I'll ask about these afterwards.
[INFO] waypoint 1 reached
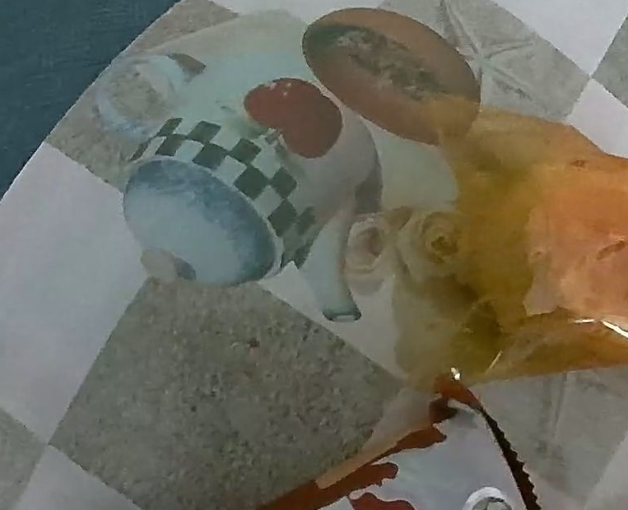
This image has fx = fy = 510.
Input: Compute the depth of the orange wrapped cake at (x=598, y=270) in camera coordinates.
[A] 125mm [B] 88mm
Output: [B] 88mm
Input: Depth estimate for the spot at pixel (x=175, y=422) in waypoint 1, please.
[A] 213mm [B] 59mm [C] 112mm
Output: [C] 112mm
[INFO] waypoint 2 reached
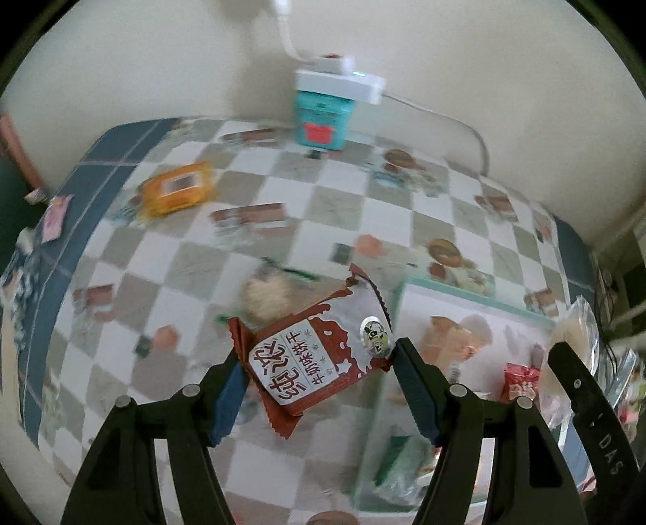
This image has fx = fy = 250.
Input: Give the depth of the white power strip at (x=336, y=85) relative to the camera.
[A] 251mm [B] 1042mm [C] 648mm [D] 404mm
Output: [A] 251mm
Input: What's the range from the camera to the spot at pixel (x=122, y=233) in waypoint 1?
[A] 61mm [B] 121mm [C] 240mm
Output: [B] 121mm
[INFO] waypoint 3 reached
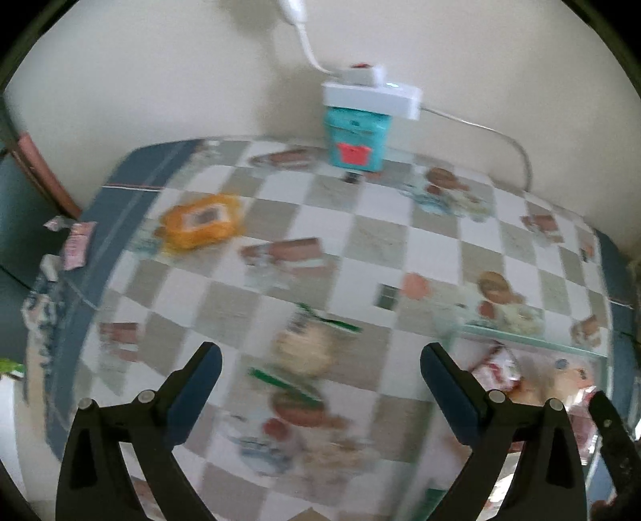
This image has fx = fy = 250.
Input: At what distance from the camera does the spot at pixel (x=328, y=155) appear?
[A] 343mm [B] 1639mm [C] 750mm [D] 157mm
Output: [A] 343mm
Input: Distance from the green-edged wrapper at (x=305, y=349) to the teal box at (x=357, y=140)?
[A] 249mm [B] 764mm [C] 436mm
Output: [A] 249mm
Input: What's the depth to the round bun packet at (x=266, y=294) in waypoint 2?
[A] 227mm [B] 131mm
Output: [A] 227mm
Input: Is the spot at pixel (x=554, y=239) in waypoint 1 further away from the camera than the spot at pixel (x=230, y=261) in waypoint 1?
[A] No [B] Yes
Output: [A] No
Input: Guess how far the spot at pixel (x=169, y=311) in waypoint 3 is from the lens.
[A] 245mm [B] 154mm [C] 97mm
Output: [A] 245mm
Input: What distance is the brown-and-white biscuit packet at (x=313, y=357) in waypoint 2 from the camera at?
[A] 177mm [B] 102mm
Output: [B] 102mm
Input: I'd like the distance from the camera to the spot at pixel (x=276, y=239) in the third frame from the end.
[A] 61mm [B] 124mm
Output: [B] 124mm
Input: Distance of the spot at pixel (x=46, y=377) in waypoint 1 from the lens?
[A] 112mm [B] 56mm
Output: [A] 112mm
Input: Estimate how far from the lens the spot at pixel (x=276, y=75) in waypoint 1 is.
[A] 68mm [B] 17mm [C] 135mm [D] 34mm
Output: [C] 135mm
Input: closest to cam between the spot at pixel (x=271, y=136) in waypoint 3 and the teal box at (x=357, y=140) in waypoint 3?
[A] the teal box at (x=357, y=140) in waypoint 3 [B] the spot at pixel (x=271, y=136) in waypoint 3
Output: [A] the teal box at (x=357, y=140) in waypoint 3
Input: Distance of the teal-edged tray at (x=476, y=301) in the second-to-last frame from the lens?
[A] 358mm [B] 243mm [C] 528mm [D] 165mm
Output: [B] 243mm
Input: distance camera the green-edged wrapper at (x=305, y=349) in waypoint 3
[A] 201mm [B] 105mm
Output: [A] 201mm
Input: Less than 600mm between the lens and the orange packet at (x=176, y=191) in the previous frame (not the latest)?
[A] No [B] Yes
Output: [B] Yes
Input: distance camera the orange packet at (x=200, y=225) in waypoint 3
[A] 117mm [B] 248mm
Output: [B] 248mm
